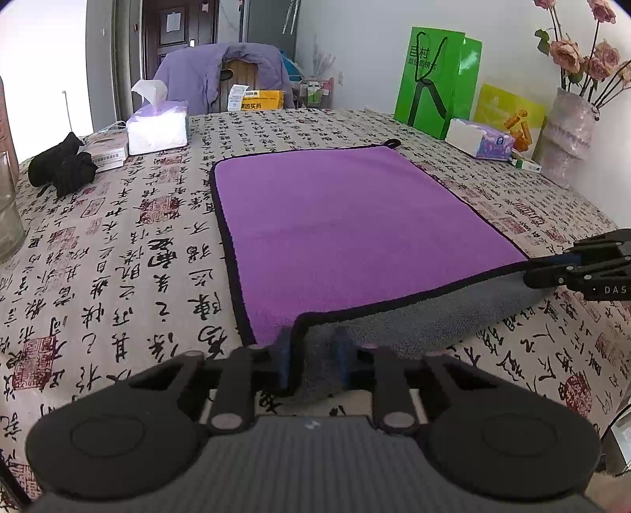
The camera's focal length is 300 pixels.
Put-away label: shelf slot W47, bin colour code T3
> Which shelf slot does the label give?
W47
> Checking: how far is the spot at pixel <409, 218> from my camera right now? Reply in plain English.
From the lens, the spot at pixel <409, 218> is about 29.3 cm away.
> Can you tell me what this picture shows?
A black gripper holds the near edge of a purple towel with a grey underside, laid on a table whose cloth is printed with calligraphy, with tissues, bags and a vase of pink flowers around it.
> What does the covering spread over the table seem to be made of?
Printed fabric
> I'm trying to tell which is farther from the camera, the spot at pixel <224, 387> or the beige tablecloth at <118, 253>. Reply in plain English.
Ranking the spot at pixel <224, 387> and the beige tablecloth at <118, 253> by depth, the farther comes out as the beige tablecloth at <118, 253>.
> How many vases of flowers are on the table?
One
> Along the viewing direction, how far away is the purple black-edged microfibre towel at <355, 225>? Reply in plain English.
The purple black-edged microfibre towel at <355, 225> appears at a camera distance of 27.4 cm.
